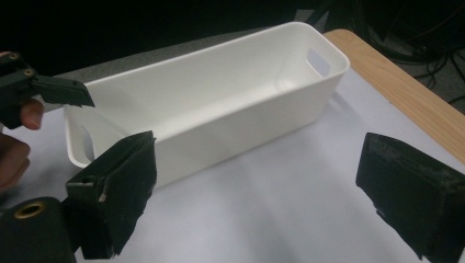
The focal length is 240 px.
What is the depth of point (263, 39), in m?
0.287
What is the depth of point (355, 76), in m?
0.371
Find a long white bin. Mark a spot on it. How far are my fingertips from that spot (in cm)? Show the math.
Where the fingertips would meet: at (251, 145), depth ≈ 11.2 cm
Long white bin: at (219, 99), depth ≈ 33.2 cm
Ahead = object depth - fingertip depth = 33.2 - 11.2 = 22.0 cm
Right of the fingertips ≈ -2.6 cm
Down from the fingertips ≈ -5.1 cm
Straight-line distance = √(ahead² + right² + down²) = √(22.0² + (-2.6)² + (-5.1)²) = 22.7 cm
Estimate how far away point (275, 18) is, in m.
1.340
